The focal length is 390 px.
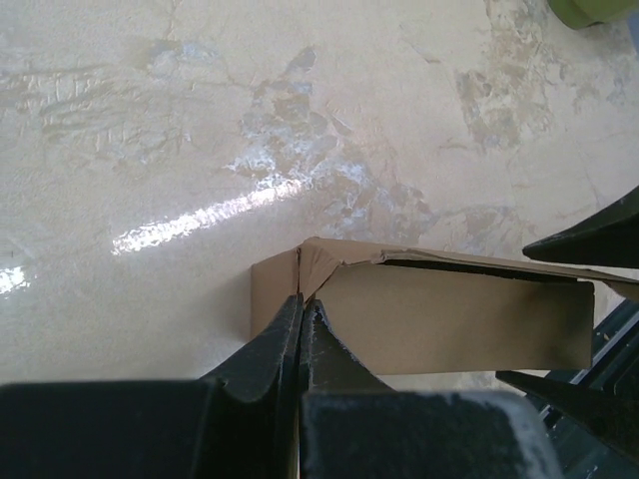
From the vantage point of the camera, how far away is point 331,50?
0.30 metres

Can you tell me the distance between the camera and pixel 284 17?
0.28 m

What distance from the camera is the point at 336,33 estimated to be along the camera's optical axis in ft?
0.98

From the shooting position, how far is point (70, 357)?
19.6cm

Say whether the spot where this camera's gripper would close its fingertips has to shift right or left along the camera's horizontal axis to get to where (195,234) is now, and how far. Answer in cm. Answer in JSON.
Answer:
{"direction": "left", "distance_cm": 7.0}

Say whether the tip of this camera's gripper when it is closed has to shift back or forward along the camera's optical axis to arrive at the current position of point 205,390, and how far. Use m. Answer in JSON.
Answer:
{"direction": "back", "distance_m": 0.112}

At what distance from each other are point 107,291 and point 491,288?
7.89 inches

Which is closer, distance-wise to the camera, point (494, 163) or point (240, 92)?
point (240, 92)

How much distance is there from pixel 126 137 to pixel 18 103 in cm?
5.1

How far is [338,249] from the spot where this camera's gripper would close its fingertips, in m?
0.03

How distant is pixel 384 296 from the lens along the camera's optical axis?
17.0 cm

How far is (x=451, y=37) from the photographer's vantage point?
1.188 feet

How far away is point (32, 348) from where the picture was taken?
18.9 centimetres

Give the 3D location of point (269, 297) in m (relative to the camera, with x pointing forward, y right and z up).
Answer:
(0.203, -0.030, -0.029)

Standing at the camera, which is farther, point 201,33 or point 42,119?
point 201,33

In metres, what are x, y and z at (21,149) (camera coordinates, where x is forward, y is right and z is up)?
(0.197, -0.156, 0.048)

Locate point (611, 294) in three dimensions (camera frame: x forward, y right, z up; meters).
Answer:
(0.436, 0.324, -0.059)

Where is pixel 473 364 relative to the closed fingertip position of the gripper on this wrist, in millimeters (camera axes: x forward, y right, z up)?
(42, 81, -36)

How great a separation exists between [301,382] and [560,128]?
0.47m

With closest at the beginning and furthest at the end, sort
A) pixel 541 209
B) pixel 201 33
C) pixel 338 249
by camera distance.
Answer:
pixel 338 249 → pixel 201 33 → pixel 541 209

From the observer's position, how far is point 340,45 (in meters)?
0.30

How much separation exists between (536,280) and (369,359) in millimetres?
108

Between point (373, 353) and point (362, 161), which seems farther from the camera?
point (362, 161)

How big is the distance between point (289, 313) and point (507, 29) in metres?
0.43

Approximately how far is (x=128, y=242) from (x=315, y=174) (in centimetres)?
12.8

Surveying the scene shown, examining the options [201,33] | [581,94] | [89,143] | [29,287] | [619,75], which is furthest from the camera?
[619,75]

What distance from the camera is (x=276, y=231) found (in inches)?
10.10
